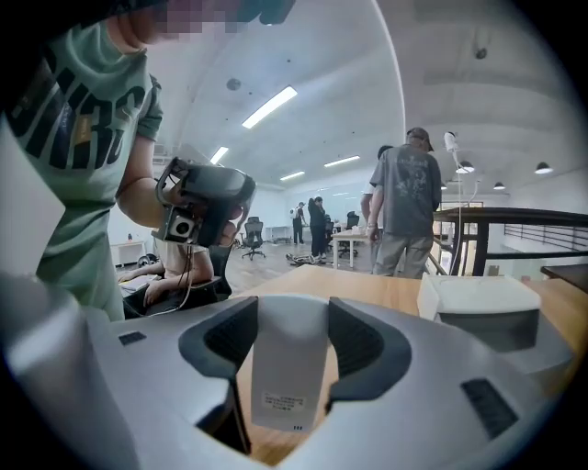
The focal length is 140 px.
The camera's distance to the spot at pixel [346, 119] comes out to three hundred five centimetres.
Looking through the camera, the spot at pixel [231, 138] is about three hundred fifty-one centimetres away.
The nearer to the camera, of the spot at pixel [256, 244] and the spot at pixel [408, 230], is the spot at pixel [408, 230].
